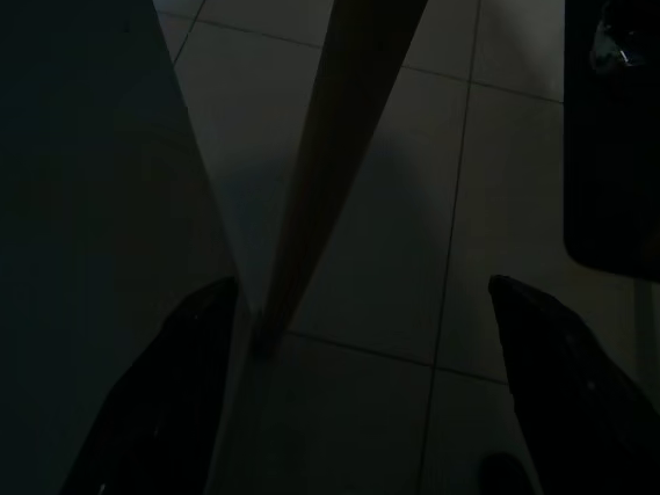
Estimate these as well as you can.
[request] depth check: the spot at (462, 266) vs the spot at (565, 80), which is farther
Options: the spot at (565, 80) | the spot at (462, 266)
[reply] the spot at (565, 80)
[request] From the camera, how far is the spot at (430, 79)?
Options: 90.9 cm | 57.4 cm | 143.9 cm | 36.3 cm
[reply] 90.9 cm
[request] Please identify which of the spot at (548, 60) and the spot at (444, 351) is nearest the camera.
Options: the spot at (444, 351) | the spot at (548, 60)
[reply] the spot at (444, 351)
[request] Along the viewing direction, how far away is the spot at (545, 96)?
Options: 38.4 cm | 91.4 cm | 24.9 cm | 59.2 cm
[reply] 91.4 cm
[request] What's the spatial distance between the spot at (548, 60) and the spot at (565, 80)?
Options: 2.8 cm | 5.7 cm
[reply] 5.7 cm
